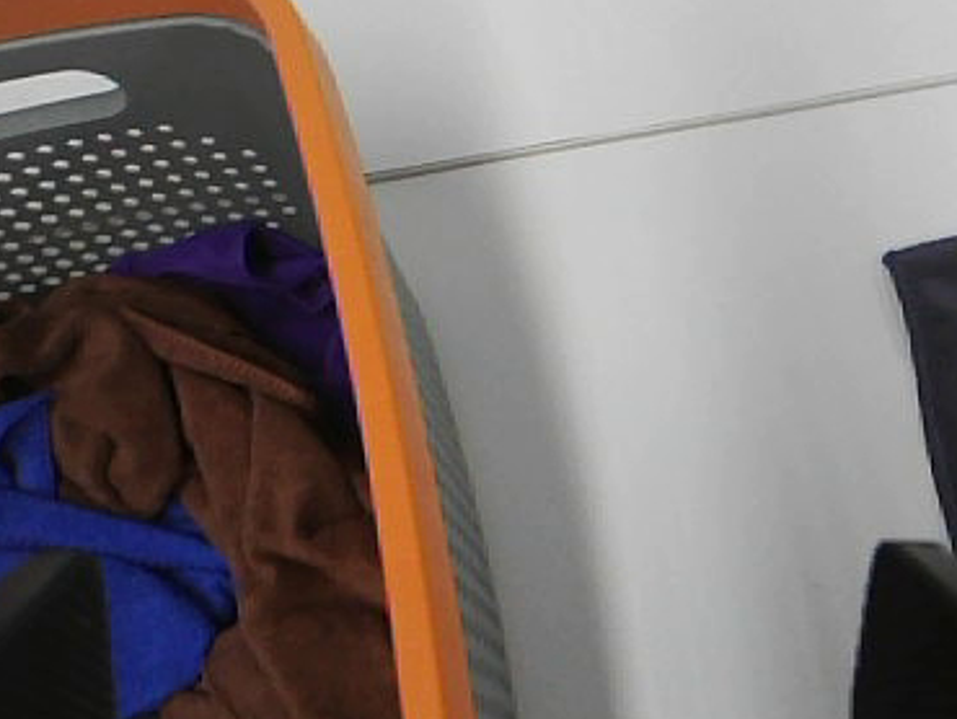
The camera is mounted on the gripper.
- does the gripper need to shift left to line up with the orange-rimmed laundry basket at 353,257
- yes
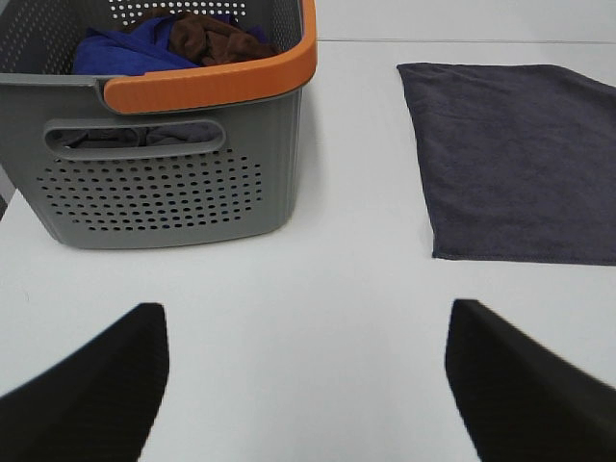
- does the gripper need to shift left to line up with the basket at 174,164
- yes
